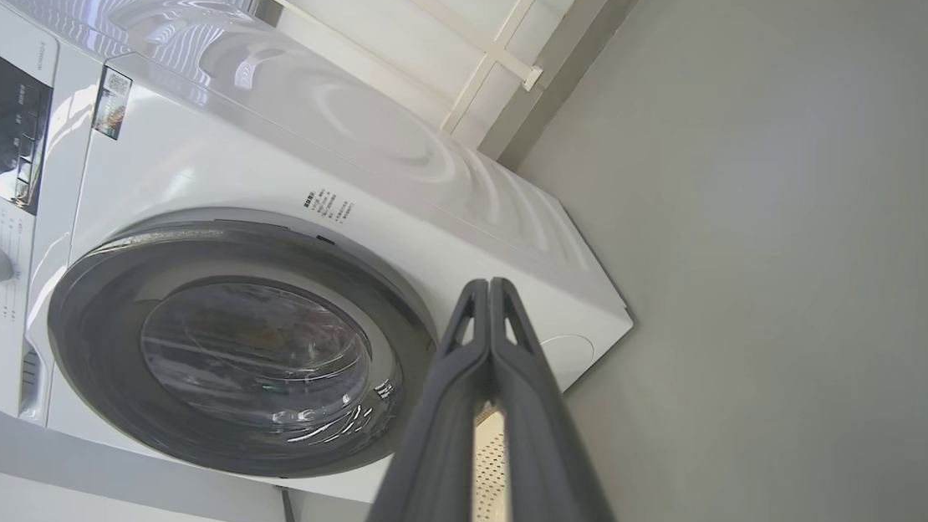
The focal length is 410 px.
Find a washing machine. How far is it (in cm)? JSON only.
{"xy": [229, 227], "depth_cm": 39.6}
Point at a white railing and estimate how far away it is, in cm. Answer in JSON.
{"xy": [493, 43], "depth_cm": 105.8}
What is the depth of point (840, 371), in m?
0.361
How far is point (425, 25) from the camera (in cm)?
103.9
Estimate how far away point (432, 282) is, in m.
0.487
